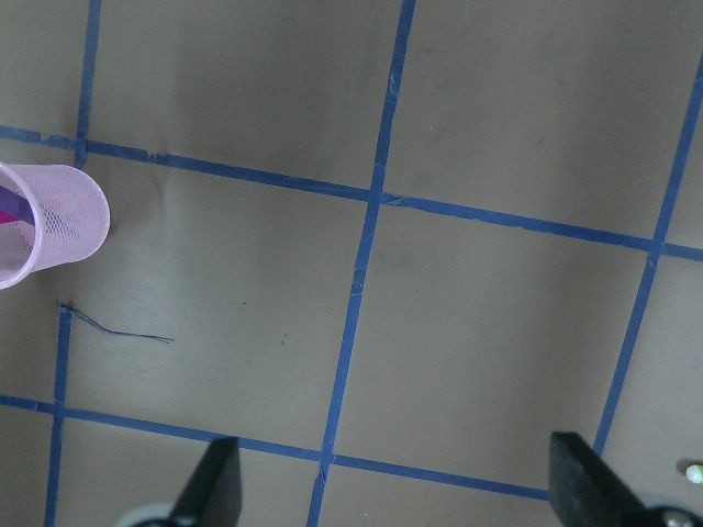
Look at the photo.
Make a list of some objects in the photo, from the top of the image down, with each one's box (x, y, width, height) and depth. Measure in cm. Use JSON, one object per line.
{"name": "pink mesh basket", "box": [0, 162, 110, 127], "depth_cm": 36.4}
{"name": "purple object", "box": [0, 187, 34, 38], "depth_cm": 36.2}

